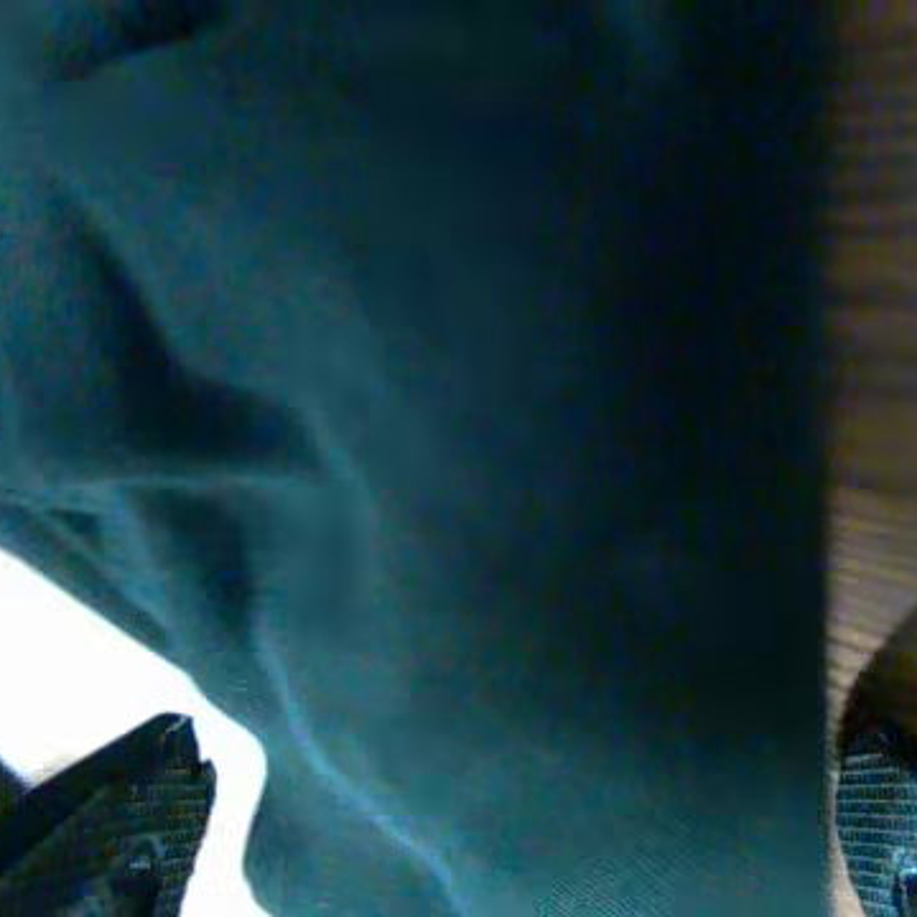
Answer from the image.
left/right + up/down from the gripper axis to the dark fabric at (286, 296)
1.3 inches to the left and 1.7 inches up.
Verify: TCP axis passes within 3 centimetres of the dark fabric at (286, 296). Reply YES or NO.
NO.
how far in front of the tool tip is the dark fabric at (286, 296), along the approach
1.5 inches.
